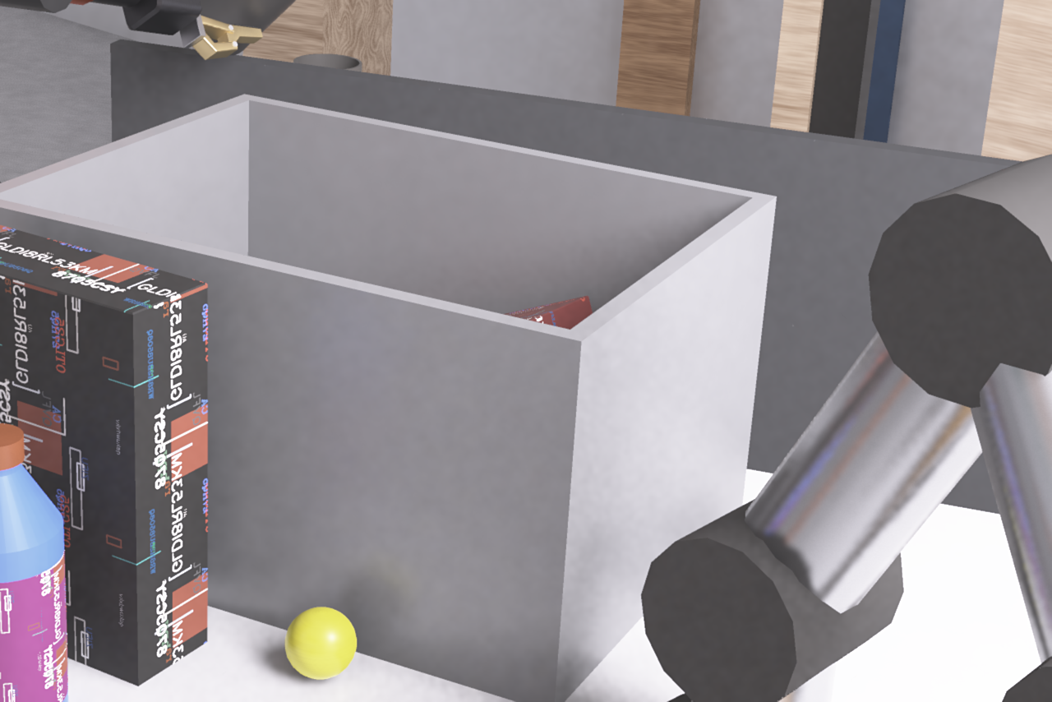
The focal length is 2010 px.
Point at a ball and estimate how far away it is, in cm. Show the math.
Position in the image: (320, 643)
Edge pixels: (295, 668), (346, 617)
Apparent size = sqrt((346 - 295)^2 + (668 - 617)^2) = 72 px
Actual size ≈ 3.9 cm
Depth = focal length * actual size / apparent size = 2010 * 3.9 / 72 = 108.9 cm
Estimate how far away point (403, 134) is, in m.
1.368
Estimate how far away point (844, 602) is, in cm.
95.1
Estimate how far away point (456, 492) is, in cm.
108.6
